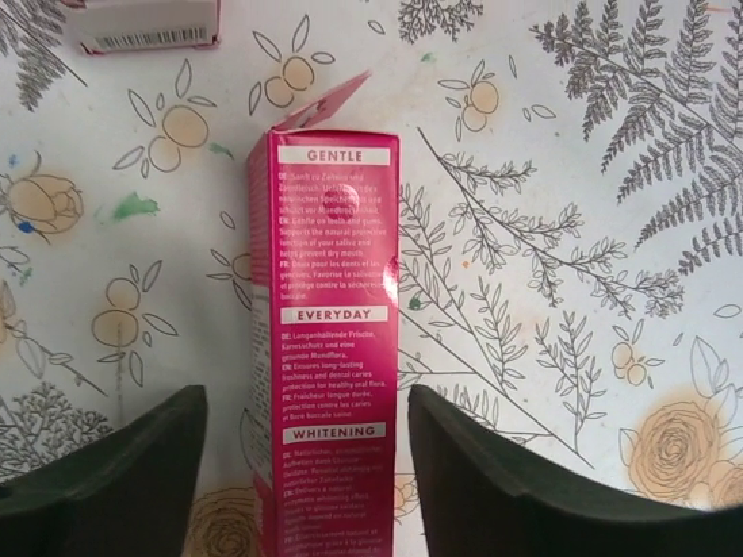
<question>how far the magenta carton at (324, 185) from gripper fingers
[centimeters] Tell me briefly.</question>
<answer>5.9 cm in a straight line.</answer>
